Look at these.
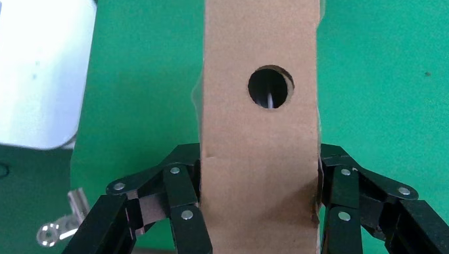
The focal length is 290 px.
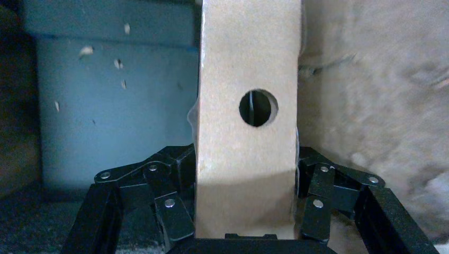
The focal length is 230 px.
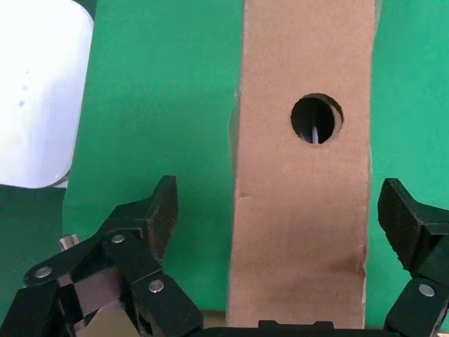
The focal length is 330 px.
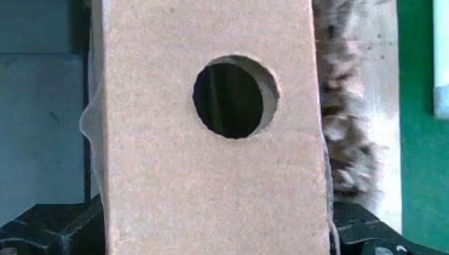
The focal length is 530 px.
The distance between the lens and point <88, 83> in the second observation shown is 23.3 cm.
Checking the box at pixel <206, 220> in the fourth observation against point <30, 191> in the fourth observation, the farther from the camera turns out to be point <30, 191> in the fourth observation.
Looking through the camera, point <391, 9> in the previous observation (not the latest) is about 37.2 cm away.
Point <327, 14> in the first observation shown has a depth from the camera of 39.8 cm.
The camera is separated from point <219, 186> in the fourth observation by 11.9 cm.
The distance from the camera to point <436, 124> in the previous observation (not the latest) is 35.6 cm.
